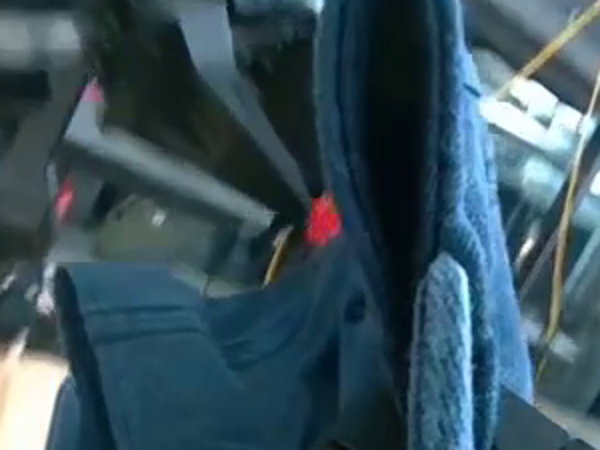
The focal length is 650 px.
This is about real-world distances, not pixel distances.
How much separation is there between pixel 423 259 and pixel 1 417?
1.872 feet

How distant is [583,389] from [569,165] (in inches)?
69.91

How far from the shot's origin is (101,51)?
0.217m

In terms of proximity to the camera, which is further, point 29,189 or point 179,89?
point 29,189

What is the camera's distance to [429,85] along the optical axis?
0.263 ft

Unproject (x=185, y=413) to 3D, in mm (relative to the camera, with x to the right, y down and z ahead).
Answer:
(-30, 49, 171)

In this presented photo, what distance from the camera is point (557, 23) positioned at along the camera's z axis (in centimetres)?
369.7

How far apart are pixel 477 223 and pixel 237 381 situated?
0.119 meters

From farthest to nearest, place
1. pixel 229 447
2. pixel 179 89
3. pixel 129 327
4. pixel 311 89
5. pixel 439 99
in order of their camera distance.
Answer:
pixel 311 89, pixel 179 89, pixel 129 327, pixel 229 447, pixel 439 99

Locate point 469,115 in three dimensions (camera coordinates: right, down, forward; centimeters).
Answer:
(2.1, -1.4, 7.9)

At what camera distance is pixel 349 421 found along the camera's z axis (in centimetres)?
7.7

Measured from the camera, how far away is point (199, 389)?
0.577 feet

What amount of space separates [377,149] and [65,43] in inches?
6.25

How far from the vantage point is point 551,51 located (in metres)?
3.730

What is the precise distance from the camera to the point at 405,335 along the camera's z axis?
0.261 feet

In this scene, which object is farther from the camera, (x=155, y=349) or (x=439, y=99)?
(x=155, y=349)

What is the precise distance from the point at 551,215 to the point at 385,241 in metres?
4.396

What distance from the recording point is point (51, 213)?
63.1cm

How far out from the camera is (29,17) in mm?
204

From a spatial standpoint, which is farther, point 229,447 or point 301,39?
point 301,39

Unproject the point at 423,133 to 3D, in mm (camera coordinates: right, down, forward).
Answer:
(15, -11, 80)

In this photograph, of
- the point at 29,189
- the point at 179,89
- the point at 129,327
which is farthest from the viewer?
the point at 29,189

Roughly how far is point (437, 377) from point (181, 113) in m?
0.175
